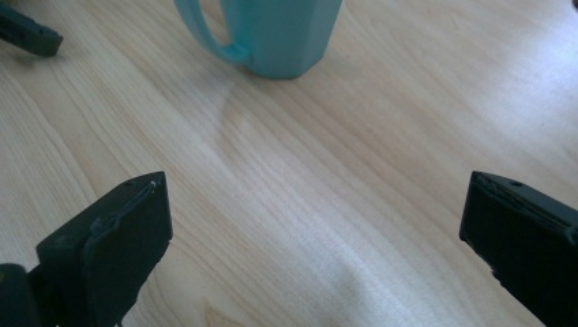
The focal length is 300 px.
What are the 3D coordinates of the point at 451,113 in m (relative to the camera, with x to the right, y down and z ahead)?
(0.116, -0.035, 0.209)

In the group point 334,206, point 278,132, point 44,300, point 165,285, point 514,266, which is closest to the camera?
point 44,300

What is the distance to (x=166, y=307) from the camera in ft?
0.474

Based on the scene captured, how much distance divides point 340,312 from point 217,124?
0.435 ft

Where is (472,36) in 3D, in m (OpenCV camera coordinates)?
(0.156, -0.108, 0.250)

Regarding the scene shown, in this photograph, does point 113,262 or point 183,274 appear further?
point 183,274

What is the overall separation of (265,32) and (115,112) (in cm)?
11.3

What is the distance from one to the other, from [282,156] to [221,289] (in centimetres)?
8.4

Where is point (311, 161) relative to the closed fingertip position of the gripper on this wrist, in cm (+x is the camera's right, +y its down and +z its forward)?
(0.6, -0.8, 7.3)

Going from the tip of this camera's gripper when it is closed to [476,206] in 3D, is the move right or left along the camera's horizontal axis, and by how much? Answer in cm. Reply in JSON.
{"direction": "right", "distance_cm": 4.3}

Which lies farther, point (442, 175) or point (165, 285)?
point (442, 175)

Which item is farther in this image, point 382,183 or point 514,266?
point 382,183

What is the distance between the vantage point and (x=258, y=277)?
153mm

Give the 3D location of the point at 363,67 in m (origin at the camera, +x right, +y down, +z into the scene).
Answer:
(0.057, -0.073, 0.226)

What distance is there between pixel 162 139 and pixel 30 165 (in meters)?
0.077

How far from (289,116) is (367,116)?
0.054m

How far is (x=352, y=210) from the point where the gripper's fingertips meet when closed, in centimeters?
6.9

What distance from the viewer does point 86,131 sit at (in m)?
0.188

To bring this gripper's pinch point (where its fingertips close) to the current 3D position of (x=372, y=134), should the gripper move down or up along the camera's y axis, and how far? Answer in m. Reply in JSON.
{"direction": "up", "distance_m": 0.026}

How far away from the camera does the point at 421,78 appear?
22.4 cm

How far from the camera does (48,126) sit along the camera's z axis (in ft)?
0.620

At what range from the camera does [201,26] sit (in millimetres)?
156

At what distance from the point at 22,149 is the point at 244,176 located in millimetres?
138

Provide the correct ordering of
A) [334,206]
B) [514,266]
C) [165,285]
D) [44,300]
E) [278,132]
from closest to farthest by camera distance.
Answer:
[44,300], [514,266], [165,285], [334,206], [278,132]

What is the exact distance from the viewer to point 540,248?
0.064m

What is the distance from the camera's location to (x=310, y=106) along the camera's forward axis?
20.6 centimetres

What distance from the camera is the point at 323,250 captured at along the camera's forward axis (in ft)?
0.528
